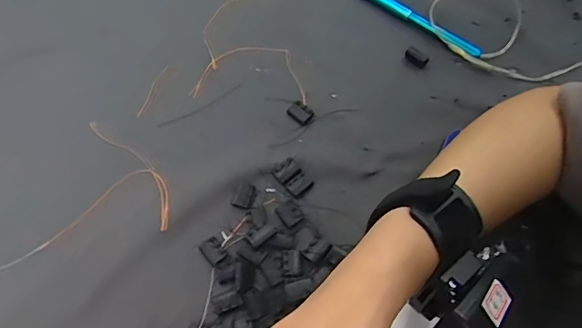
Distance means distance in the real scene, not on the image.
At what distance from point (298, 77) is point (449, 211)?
221mm

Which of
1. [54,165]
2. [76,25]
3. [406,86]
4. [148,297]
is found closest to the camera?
[148,297]

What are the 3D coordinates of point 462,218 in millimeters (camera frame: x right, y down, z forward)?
(90, 28, 261)

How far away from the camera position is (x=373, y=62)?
44.3 cm

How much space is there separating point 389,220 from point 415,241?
0.018 metres

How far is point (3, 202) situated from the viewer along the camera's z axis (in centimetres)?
60.9

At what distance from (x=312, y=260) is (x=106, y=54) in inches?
13.66

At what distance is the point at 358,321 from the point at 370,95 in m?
0.257

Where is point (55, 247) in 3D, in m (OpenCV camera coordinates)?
(-0.184, 0.065, 0.391)

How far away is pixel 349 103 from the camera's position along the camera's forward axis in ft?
1.407

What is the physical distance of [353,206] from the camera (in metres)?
0.383

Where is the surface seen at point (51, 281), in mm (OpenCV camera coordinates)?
(-187, 91, 391)

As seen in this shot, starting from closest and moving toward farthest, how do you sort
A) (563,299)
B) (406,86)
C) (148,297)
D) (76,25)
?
(563,299) → (148,297) → (406,86) → (76,25)

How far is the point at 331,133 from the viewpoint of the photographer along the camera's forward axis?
0.417 m

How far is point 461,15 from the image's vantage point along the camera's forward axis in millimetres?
461

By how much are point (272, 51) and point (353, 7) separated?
3.70 inches

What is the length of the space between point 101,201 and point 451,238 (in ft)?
0.897

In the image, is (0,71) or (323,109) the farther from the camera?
(0,71)

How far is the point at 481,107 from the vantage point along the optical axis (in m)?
0.417

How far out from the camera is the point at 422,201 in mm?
254

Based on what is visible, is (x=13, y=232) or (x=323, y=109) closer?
(x=323, y=109)

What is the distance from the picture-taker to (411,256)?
238mm

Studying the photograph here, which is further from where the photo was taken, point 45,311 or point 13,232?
point 13,232
